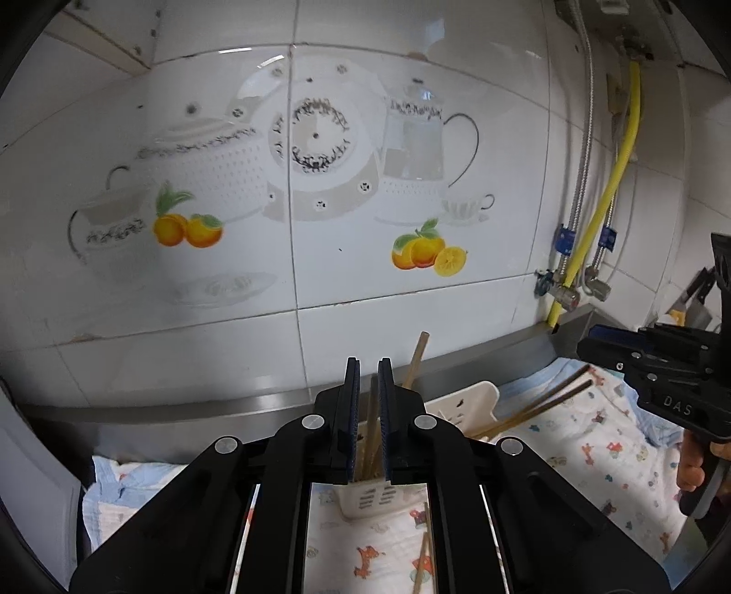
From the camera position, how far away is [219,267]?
226mm

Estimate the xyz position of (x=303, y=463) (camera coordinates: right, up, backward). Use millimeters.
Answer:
(-17, -44, -63)

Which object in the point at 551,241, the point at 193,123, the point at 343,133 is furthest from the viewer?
the point at 551,241

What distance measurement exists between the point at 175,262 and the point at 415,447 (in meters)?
0.24

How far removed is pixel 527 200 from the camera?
317mm

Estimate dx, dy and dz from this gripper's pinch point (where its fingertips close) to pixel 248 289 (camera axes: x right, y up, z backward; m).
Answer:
(-0.112, 0.040, -0.116)

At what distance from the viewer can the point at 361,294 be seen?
0.29m

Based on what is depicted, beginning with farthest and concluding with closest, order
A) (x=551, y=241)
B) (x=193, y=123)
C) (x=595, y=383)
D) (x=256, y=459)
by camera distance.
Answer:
(x=595, y=383), (x=551, y=241), (x=193, y=123), (x=256, y=459)

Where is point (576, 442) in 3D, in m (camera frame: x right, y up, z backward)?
(0.354, -0.250, -0.331)

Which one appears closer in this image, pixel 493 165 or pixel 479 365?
pixel 493 165

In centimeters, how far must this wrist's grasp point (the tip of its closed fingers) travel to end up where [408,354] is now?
24.2

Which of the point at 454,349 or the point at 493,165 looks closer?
the point at 493,165

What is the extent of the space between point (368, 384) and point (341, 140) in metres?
0.28

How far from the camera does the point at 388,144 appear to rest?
22.9cm

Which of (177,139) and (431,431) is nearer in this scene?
(431,431)

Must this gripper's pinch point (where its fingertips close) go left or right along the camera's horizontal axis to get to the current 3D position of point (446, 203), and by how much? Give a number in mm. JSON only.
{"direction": "right", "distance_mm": 82}

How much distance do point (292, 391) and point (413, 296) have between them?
0.602ft

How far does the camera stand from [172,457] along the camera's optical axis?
0.27m

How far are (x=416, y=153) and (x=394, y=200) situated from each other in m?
0.05

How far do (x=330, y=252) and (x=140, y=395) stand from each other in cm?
29.5

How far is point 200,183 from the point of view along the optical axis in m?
0.19

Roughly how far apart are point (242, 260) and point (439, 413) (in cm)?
25.5

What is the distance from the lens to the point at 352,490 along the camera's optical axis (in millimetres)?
202

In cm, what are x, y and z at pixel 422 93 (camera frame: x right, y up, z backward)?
(5.1, 19.1, -21.3)

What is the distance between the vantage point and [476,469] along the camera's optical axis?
64mm

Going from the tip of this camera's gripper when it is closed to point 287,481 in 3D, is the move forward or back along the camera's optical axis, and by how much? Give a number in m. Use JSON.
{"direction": "back", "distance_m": 0.076}

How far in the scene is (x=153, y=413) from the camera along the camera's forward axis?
0.815ft
